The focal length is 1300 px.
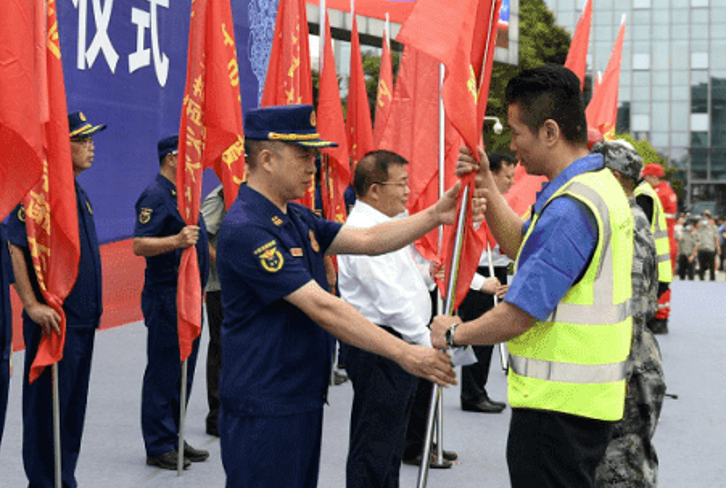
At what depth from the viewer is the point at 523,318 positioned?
3813 mm

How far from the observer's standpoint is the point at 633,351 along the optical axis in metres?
5.81

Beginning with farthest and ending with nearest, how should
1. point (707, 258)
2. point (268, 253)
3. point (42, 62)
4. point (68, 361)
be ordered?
point (707, 258) → point (68, 361) → point (42, 62) → point (268, 253)

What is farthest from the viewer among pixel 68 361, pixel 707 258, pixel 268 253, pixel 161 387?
pixel 707 258

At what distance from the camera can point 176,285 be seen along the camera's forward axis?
7.88m

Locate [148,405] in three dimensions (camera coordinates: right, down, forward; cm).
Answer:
(-127, 95, 765)

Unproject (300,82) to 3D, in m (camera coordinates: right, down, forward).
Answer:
(-0.52, -1.32, 10.61)

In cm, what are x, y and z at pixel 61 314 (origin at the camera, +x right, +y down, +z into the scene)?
(-136, 32, 581)

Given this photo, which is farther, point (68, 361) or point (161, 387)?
point (161, 387)

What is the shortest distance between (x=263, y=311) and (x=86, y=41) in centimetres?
900

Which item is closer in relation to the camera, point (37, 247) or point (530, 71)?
point (530, 71)

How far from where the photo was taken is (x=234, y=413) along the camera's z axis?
3.92 m

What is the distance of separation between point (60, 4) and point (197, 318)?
5.19 metres

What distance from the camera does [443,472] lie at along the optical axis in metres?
7.79

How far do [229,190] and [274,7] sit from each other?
39.3 feet

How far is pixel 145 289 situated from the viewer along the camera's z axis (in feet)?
26.0

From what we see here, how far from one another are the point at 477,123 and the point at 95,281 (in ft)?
8.56

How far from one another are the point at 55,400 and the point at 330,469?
7.70 feet

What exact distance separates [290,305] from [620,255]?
98 cm

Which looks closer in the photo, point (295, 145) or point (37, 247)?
point (295, 145)

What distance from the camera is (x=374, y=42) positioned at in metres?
28.5

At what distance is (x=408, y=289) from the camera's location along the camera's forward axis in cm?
633

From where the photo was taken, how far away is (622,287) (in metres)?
3.93
